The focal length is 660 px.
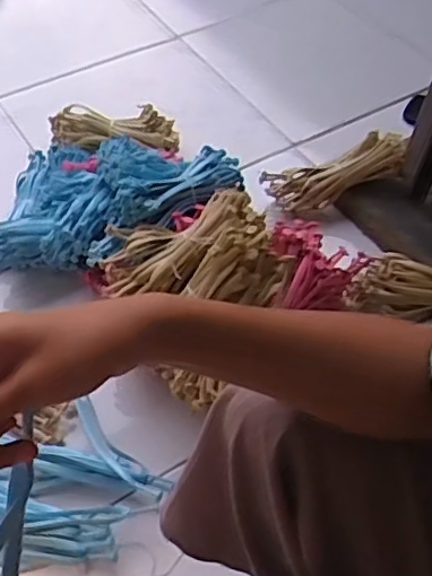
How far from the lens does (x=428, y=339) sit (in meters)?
0.396

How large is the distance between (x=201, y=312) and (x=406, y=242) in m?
0.682

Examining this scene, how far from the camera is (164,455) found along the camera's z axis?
2.558ft

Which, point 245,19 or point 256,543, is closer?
point 256,543

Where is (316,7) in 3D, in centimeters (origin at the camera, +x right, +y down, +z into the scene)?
(21.8, -61.2, 145.3)

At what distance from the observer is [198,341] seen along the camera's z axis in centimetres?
33.8

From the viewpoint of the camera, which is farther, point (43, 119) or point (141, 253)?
point (43, 119)

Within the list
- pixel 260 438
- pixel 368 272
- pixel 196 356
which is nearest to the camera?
pixel 196 356

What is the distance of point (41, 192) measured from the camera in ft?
3.036

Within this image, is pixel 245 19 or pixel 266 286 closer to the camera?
pixel 266 286

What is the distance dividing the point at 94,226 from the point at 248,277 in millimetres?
230

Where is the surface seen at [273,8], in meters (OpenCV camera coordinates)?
(0.123, -0.603, 1.437)

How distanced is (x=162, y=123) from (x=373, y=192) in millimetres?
353

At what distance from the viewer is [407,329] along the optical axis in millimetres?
396

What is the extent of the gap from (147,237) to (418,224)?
0.425 m

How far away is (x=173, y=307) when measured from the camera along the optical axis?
1.077 feet

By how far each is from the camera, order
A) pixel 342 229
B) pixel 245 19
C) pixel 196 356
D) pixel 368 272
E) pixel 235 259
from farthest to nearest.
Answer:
pixel 245 19
pixel 342 229
pixel 368 272
pixel 235 259
pixel 196 356

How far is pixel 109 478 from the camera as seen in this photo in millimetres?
752

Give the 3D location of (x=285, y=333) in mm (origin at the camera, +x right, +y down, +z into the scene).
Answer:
(38, 25, 359)

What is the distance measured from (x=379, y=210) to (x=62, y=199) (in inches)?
18.34

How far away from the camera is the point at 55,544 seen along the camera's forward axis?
0.713m

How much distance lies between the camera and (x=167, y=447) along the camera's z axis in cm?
78.3

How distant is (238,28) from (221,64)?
0.098 m
